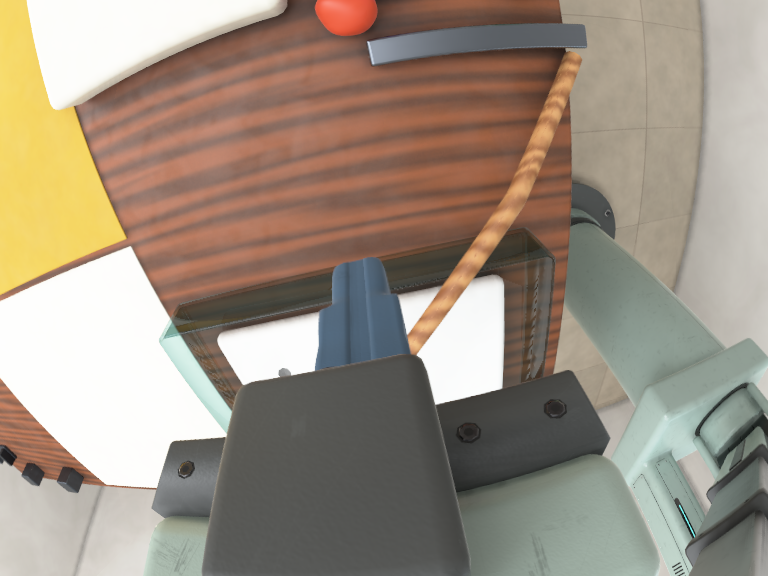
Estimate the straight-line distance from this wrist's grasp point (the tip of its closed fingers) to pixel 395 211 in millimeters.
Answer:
240

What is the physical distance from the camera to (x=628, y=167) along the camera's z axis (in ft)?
3.687

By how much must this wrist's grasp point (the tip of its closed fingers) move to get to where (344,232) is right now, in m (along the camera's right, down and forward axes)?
(-0.033, -0.059, 0.234)

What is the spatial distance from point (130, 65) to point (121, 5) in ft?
0.189

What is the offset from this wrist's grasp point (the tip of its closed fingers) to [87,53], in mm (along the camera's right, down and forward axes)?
(-252, -206, 48)

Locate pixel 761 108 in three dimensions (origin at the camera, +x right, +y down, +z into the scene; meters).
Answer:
(1.300, -0.618, 0.692)

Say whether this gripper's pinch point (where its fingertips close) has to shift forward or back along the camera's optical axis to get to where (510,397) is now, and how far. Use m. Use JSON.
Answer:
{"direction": "back", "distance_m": 0.089}

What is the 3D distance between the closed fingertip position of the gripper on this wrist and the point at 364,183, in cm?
23.1

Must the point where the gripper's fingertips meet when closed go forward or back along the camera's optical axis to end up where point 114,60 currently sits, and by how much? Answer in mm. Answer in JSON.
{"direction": "forward", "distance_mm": 59}

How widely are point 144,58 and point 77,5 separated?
0.099m

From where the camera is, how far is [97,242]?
359mm

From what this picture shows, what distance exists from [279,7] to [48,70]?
0.232 m

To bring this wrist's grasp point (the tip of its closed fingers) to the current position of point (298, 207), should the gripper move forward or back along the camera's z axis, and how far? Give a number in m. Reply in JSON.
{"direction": "forward", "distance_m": 0.213}

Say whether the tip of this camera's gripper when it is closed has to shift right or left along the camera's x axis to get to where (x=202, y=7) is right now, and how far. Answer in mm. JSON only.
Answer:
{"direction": "left", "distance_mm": 134}

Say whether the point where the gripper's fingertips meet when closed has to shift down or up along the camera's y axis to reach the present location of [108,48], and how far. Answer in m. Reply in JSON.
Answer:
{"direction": "up", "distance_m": 0.205}

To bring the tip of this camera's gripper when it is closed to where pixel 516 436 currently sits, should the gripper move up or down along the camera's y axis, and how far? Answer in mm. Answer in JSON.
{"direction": "down", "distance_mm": 28}

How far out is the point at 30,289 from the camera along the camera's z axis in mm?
378

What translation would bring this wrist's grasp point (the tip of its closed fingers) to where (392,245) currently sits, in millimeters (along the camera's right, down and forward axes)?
(18, -46, 247)

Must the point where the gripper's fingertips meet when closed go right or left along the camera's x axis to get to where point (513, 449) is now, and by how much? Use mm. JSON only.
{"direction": "right", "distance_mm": 32}

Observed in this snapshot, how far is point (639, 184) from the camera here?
1163 mm
